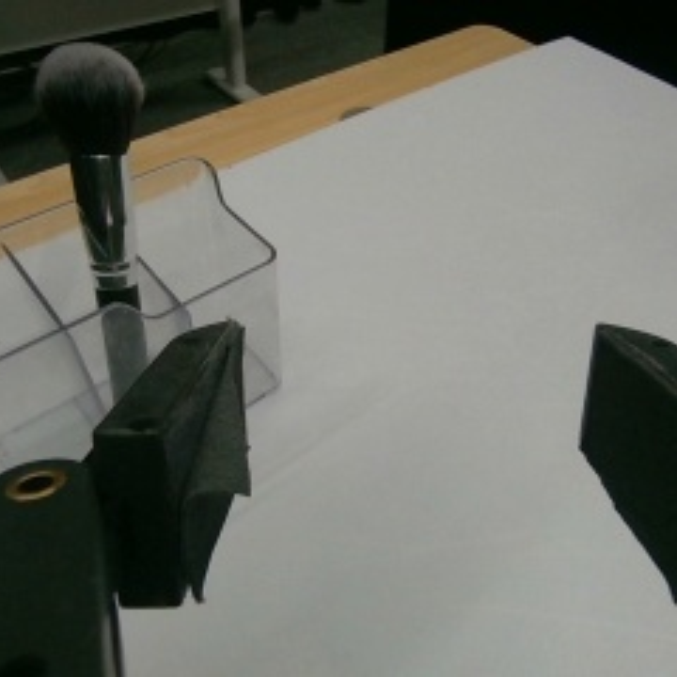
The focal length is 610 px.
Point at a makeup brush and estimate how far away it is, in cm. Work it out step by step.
Pixel: (88, 77)
Opposite edges: (88, 43), (88, 255)
Span in pixels = 255 - 43 = 212 px
Actual span ~ 7.5 cm
Depth = focal length * actual span / span in pixels = 610 * 7.5 / 212 = 21.6 cm
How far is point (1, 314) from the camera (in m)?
0.239
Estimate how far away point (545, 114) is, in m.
0.508
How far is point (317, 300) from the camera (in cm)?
35.2
